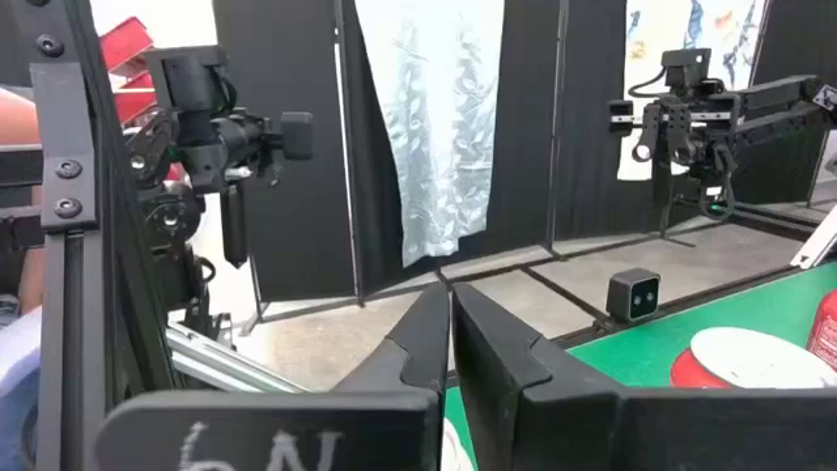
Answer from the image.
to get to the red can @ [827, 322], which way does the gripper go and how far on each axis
Right: 0.349 m, down: 0.148 m and forward: 0.223 m

